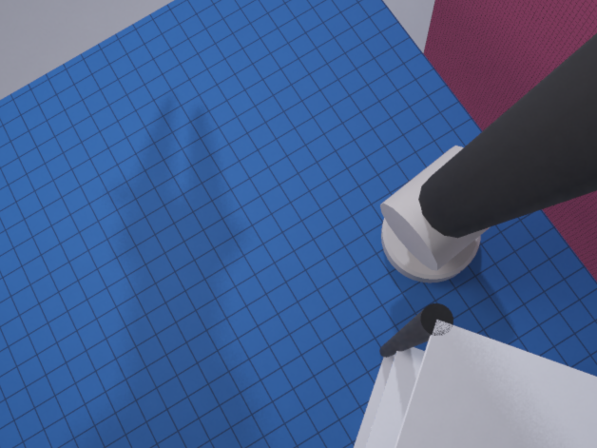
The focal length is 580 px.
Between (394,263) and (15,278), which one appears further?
(15,278)

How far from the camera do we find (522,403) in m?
0.24

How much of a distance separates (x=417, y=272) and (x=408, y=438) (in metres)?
0.41

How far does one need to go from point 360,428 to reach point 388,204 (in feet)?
0.84

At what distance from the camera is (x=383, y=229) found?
0.65m

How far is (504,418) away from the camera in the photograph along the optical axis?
0.775 ft

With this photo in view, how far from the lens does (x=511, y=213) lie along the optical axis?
37.1 centimetres

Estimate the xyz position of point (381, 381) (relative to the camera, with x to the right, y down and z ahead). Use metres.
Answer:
(0.092, 0.175, 0.637)

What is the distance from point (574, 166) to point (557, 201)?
6.2 centimetres

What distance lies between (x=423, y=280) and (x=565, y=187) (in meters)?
0.37

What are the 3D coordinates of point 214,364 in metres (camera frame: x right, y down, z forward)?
(-0.097, 0.163, 0.666)

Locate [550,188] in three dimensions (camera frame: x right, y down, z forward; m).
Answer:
(0.130, -0.018, 0.296)

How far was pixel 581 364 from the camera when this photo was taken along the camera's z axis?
2.064ft

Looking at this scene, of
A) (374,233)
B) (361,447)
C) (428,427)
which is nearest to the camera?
(428,427)

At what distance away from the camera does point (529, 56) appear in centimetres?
101.6

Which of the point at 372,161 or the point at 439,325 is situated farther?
the point at 372,161

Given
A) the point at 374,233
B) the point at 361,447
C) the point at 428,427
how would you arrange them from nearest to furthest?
the point at 428,427
the point at 361,447
the point at 374,233

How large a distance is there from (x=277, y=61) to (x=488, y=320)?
1.367 ft

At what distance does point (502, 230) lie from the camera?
2.209ft

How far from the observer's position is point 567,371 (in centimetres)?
23.8

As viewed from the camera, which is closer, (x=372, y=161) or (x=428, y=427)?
(x=428, y=427)

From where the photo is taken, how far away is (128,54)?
2.556ft

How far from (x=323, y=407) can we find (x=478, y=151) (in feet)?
1.28
